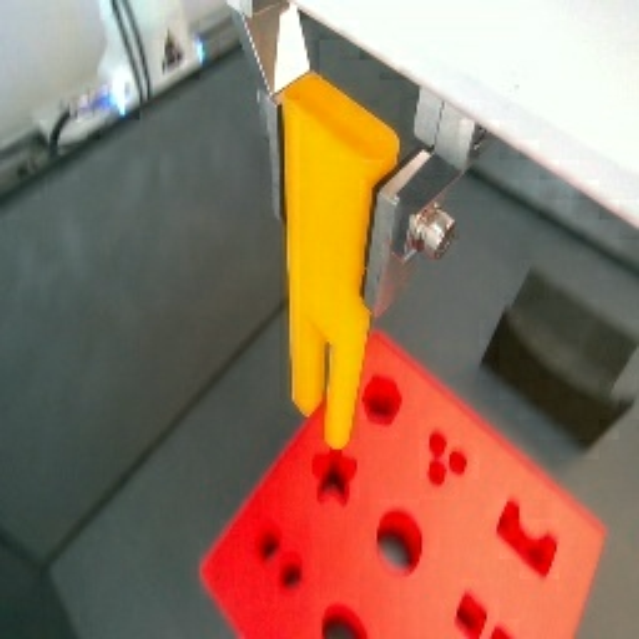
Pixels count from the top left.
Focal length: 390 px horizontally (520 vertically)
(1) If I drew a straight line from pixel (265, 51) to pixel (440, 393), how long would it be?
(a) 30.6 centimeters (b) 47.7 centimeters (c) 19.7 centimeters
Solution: a
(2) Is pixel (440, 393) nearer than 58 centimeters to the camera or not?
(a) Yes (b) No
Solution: a
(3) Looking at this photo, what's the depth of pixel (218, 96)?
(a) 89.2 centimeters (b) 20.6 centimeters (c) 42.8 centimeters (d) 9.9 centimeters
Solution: c
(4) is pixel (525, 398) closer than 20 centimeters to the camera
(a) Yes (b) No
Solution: b
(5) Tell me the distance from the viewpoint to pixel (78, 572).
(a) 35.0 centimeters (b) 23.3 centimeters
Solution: a
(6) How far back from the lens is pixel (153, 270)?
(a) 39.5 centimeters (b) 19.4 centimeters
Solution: a
